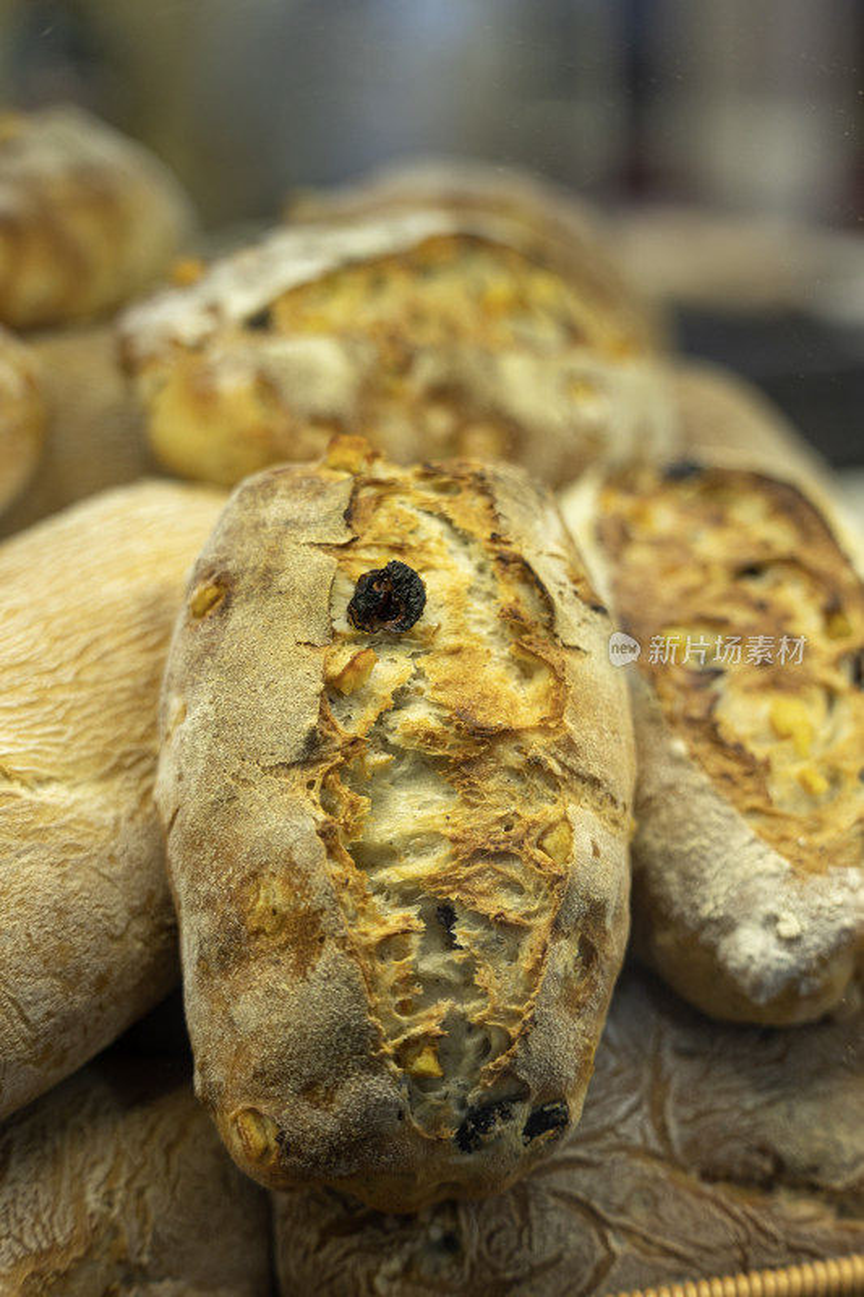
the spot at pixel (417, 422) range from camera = 58.1 centimetres
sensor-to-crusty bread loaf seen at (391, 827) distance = 41.1 centimetres
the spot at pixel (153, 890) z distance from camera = 45.0 centimetres
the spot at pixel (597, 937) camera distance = 41.6 centimetres
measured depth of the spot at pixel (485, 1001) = 39.7 centimetres
